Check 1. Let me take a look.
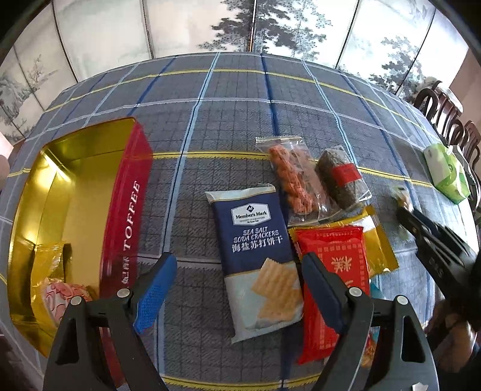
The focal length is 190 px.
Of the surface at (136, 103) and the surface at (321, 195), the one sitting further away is the surface at (136, 103).
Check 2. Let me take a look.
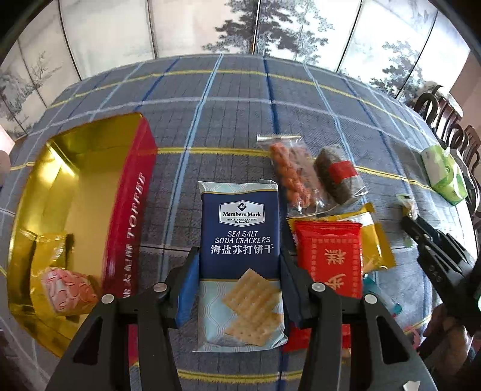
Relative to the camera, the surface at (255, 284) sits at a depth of 10.2 centimetres.
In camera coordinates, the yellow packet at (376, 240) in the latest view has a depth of 13.9 centimetres.
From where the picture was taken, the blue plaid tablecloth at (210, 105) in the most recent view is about 23.3 centimetres away.
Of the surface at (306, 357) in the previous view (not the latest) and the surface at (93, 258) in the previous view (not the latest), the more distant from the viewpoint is the surface at (93, 258) in the previous view (not the latest).
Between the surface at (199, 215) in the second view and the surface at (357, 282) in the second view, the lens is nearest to the surface at (357, 282) in the second view.
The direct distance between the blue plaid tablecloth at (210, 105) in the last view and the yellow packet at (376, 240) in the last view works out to 26.1 centimetres.
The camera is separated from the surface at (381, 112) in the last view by 29.5 centimetres.
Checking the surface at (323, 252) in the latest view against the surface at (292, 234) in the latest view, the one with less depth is the surface at (323, 252) in the latest view.
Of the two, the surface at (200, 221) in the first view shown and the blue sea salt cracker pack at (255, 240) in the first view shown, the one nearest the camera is the blue sea salt cracker pack at (255, 240) in the first view shown.
